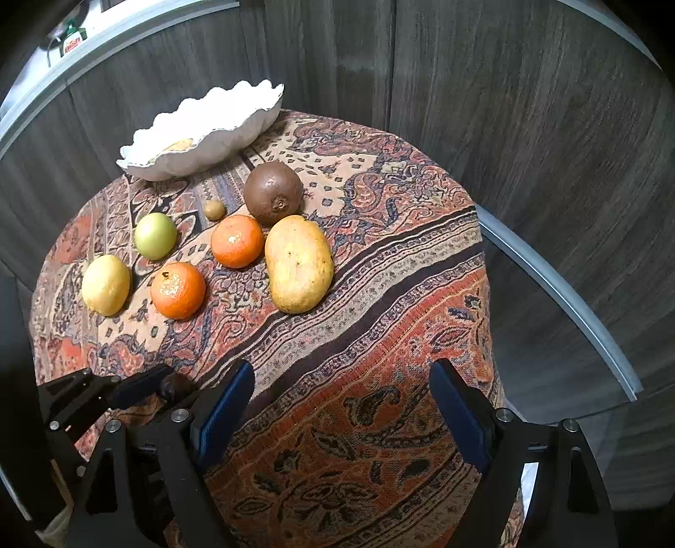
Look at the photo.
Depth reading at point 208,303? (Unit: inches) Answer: 7.7 inches
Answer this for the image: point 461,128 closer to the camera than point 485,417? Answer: no
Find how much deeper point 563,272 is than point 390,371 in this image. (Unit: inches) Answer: 3.7 inches
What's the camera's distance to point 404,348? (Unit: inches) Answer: 6.4 inches
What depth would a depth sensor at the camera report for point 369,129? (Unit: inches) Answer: 12.5 inches
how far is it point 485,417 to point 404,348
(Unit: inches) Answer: 3.7 inches
